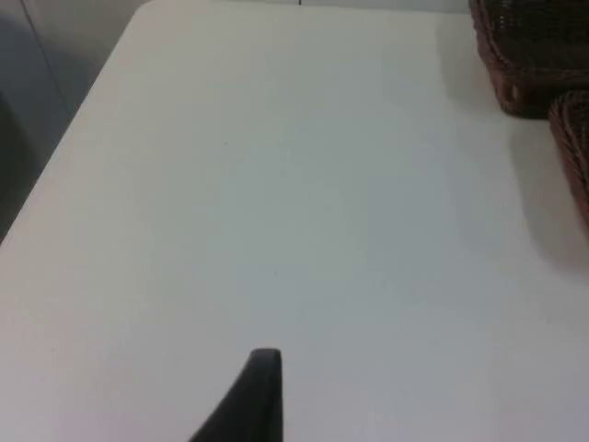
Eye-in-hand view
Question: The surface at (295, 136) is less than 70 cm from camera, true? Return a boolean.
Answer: true

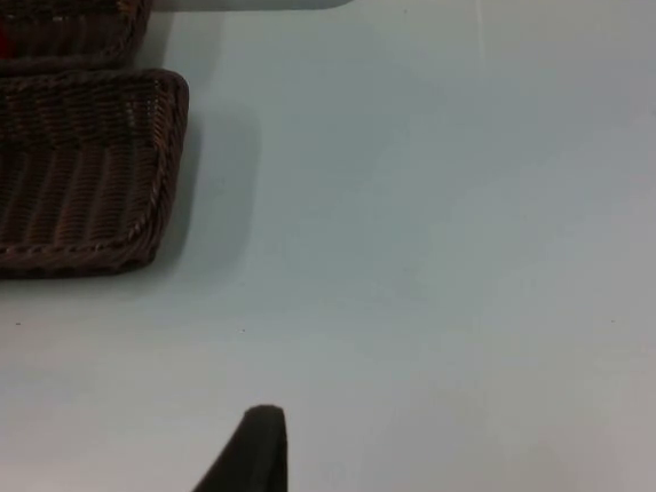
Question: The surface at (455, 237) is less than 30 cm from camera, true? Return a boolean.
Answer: false

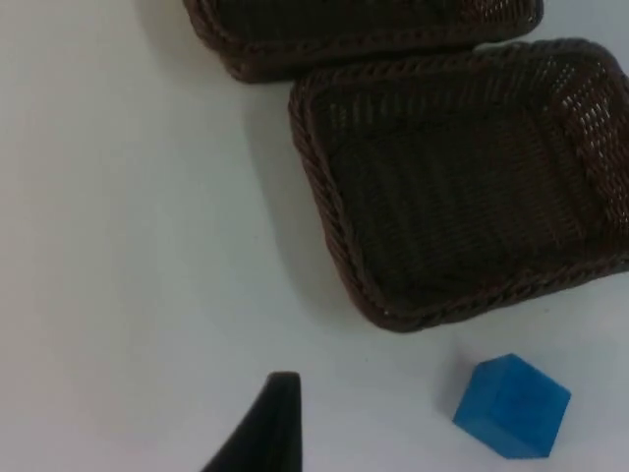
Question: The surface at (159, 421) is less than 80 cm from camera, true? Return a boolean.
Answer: true

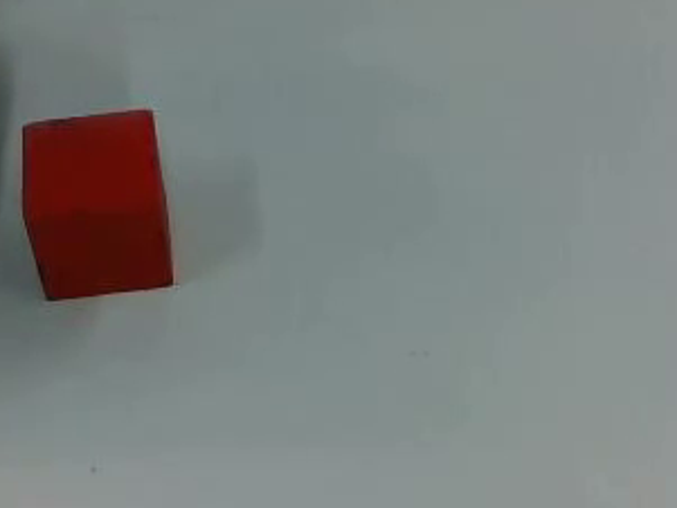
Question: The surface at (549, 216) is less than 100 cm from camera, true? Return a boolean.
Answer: true

